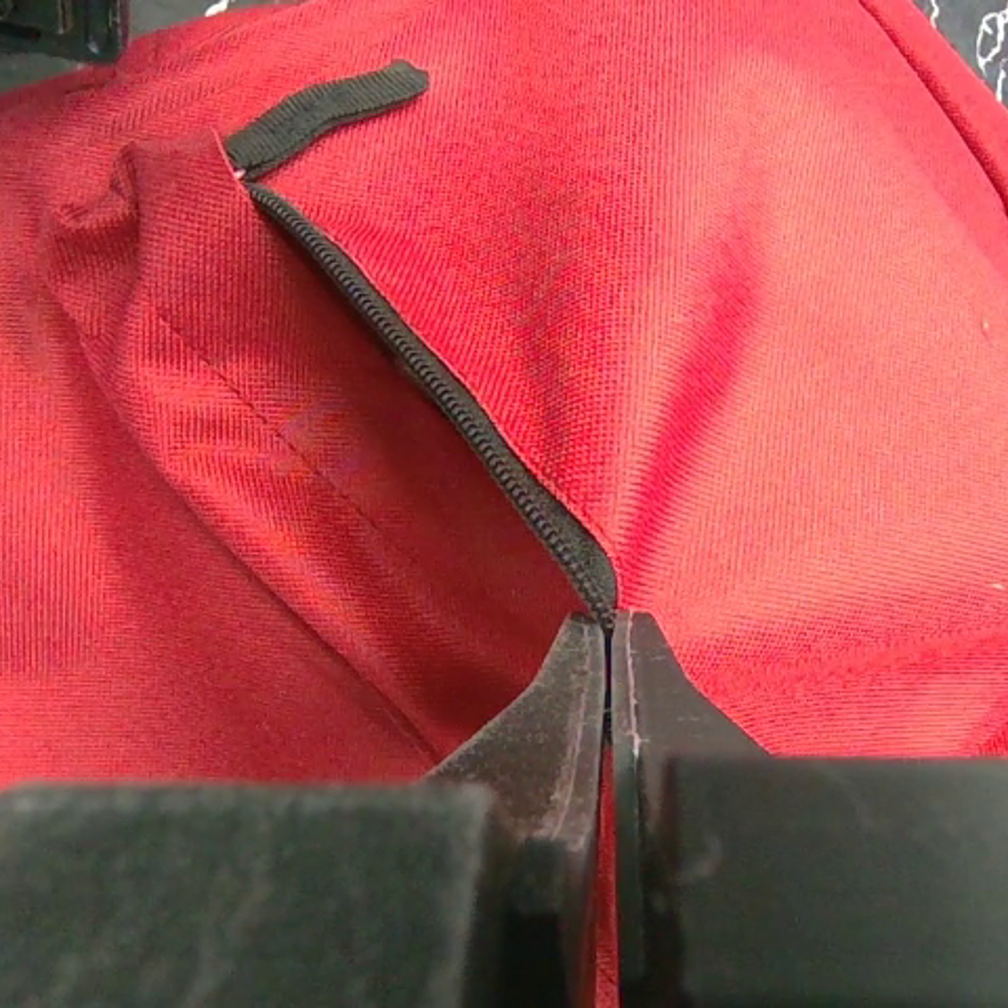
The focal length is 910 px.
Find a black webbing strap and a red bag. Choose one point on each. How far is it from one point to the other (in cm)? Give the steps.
Black webbing strap: pixel (337, 103), depth ≈ 18.3 cm
Red bag: pixel (687, 261), depth ≈ 17.2 cm
Difference in the image plane ≈ 7.8 cm
Depth difference = 18.3 - 17.2 = 1.1 cm
Straight-line distance = √(difference in the image plane² + depth difference²) = √(7.8² + 1.1²) = 7.9 cm
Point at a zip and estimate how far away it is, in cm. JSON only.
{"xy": [570, 544], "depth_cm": 14.1}
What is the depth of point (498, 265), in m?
0.172
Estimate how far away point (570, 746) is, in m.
0.088
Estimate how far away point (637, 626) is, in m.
0.132
